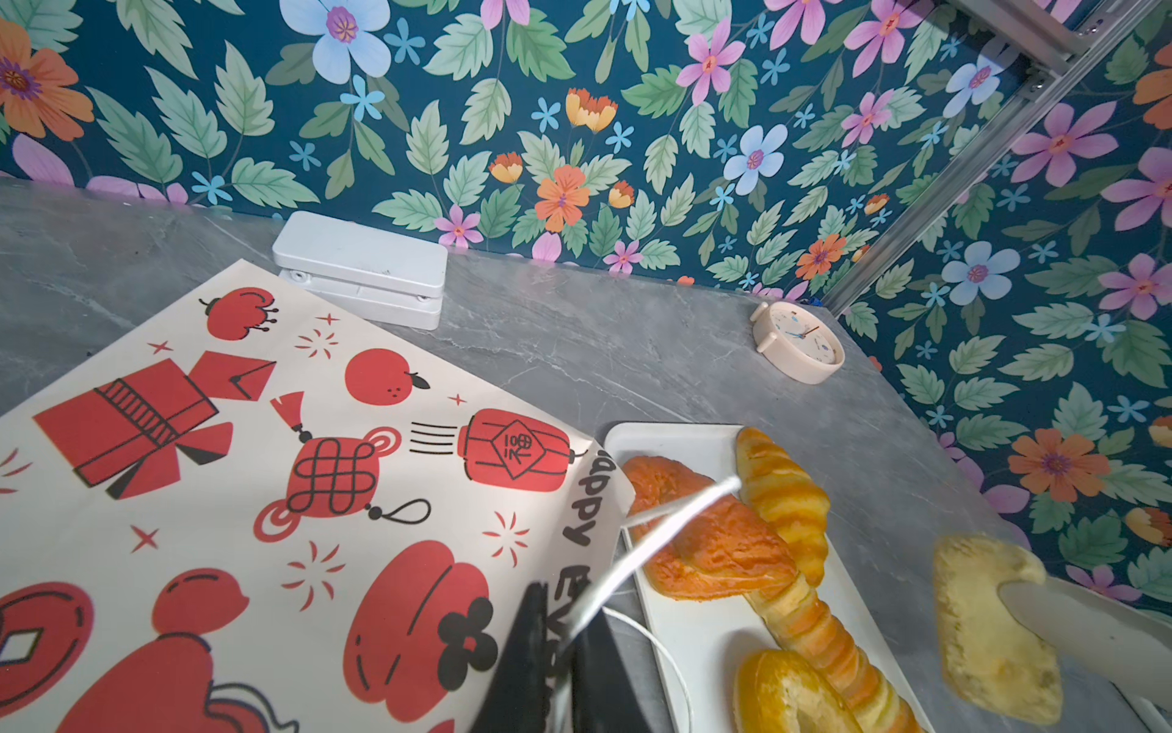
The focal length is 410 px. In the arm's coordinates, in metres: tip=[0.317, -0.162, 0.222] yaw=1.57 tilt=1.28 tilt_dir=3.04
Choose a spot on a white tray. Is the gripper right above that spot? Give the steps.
White tray: at (714, 632)
Where the gripper would land: (559, 608)
Offset right in the picture ≈ 0.193 m
Offset up in the picture ≈ 0.060 m (as if seen from straight overhead; perspective puts the point's pixel below the landing spot)
Picture right, in the arm's axes = (cos(yaw), sin(yaw)) = (cos(1.57), sin(1.57)) = (0.001, 1.000)
Picture up, in the arm's axes = (-sin(yaw), cos(yaw)) = (-1.000, 0.001)
Move = offset right × picture right + offset up × picture up = 0.193 × (0.001, 1.000) + 0.060 × (-1.000, 0.001) = (-0.060, 0.193) m
Target = tip + move = (0.317, -0.162) + (-0.060, 0.193) = (0.257, 0.031) m
Distance to move = √((-0.060)² + 0.193²) = 0.202 m
Lined up (within 0.02 m)? 0.202 ≥ 0.02, so no
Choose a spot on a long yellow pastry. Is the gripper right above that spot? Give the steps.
Long yellow pastry: at (783, 495)
Where the gripper would land: (559, 608)
Offset right in the picture ≈ 0.267 m
Offset up in the picture ≈ 0.157 m
Picture right, in the arm's axes = (cos(yaw), sin(yaw)) = (cos(1.57), sin(1.57)) = (0.001, 1.000)
Picture up, in the arm's axes = (-sin(yaw), cos(yaw)) = (-1.000, 0.001)
Move = offset right × picture right + offset up × picture up = 0.267 × (0.001, 1.000) + 0.157 × (-1.000, 0.001) = (-0.157, 0.267) m
Target = tip + move = (0.317, -0.162) + (-0.157, 0.267) = (0.160, 0.105) m
Distance to move = √((-0.157)² + 0.267²) = 0.310 m
Lined up (within 0.02 m)? 0.310 ≥ 0.02, so no
